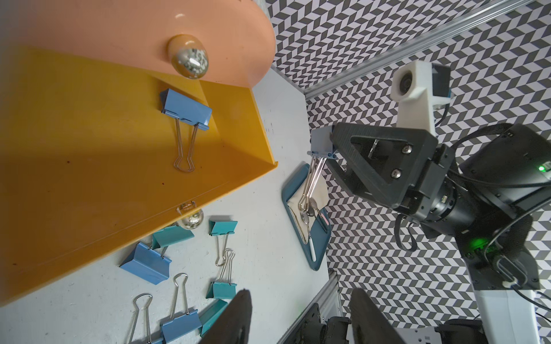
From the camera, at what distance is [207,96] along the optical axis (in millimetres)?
260

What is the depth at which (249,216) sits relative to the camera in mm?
447

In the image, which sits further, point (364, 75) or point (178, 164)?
point (364, 75)

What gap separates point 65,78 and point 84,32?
102 millimetres

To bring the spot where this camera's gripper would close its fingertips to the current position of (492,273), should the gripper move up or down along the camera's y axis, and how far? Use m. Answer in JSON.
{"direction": "down", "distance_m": 0.043}

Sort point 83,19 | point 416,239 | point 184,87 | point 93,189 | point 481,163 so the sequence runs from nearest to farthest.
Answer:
point 83,19
point 93,189
point 481,163
point 184,87
point 416,239

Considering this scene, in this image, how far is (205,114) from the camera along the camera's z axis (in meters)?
0.241

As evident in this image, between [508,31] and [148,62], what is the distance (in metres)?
0.886

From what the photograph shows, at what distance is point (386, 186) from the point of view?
0.540ft

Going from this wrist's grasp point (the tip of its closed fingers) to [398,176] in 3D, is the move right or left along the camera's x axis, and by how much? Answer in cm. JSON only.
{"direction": "right", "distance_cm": 9.1}

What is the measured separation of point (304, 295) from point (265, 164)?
496 millimetres

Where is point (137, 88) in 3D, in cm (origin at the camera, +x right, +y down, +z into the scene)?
(-15.7, -9.2, 19.6)

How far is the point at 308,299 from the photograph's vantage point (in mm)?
621

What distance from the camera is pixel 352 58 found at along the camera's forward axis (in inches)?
26.78

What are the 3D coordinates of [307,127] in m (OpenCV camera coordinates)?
(0.071, -0.219, 0.800)

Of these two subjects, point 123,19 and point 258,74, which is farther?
point 258,74

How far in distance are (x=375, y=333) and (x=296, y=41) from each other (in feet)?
2.189

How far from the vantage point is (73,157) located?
0.505ft

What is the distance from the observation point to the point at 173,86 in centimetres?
22.8

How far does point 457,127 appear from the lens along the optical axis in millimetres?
614

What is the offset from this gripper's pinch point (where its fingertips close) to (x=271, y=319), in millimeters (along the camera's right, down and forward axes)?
(-49, 253, 366)

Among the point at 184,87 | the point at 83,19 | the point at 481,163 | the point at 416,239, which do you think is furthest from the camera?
the point at 416,239

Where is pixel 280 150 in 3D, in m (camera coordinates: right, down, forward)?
(-0.033, -0.097, 0.601)

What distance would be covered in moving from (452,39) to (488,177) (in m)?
0.670

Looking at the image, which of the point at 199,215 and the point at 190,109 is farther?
the point at 190,109

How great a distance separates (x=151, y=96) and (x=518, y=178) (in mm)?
370

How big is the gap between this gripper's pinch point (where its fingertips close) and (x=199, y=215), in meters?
0.129
